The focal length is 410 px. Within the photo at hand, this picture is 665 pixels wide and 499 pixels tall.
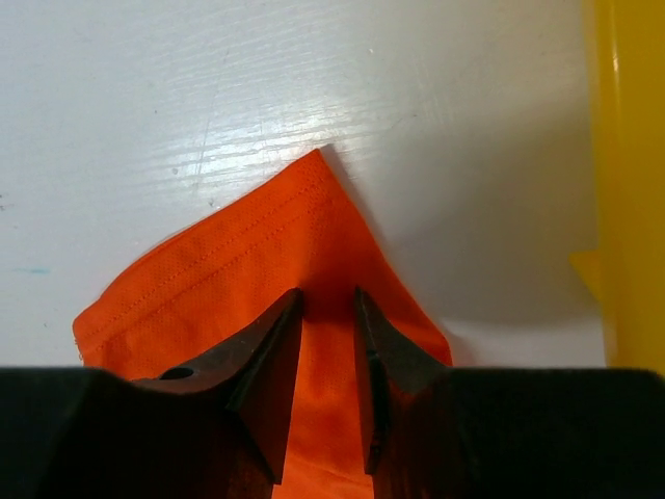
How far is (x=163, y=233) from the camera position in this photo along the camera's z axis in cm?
16.3

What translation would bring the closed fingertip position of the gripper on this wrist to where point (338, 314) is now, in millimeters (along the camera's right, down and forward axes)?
(4, 6, 2)

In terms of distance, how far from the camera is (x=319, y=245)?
0.474 ft

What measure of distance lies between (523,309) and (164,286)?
5.33 inches

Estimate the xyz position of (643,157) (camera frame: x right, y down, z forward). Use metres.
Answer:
(0.083, -0.025, 0.111)

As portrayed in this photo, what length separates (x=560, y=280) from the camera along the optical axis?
0.133 metres

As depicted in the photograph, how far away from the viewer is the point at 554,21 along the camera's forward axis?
10.9 cm

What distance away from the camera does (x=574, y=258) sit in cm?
12.9

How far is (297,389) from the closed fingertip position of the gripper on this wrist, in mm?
44

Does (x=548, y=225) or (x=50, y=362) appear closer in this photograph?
(x=548, y=225)

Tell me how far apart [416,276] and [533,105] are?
2.55 inches

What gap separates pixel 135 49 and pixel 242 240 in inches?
2.97

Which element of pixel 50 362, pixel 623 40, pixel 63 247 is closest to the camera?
pixel 623 40

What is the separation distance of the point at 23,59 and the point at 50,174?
0.140ft

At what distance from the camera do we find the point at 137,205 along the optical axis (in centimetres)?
16.2

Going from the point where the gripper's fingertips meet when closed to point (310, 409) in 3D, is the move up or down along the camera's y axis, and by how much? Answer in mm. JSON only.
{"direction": "down", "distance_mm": 48}

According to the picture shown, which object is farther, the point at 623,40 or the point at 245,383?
the point at 623,40

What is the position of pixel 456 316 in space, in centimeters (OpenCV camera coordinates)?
(4.1, 2.5, 14.6)

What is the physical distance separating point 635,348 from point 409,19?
0.122 meters

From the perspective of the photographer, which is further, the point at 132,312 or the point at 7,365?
the point at 7,365

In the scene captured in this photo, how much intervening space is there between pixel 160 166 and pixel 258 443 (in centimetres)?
11.3

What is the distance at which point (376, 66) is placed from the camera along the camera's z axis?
0.406 ft

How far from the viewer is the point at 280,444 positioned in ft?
0.355

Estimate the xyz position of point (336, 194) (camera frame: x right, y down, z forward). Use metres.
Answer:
(-0.002, -0.018, 0.139)

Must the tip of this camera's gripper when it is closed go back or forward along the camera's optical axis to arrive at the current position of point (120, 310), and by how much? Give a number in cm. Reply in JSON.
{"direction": "forward", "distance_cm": 2.1}

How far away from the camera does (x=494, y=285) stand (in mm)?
139

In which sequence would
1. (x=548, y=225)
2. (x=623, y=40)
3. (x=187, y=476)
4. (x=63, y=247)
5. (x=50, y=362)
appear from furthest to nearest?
(x=50, y=362)
(x=63, y=247)
(x=548, y=225)
(x=623, y=40)
(x=187, y=476)
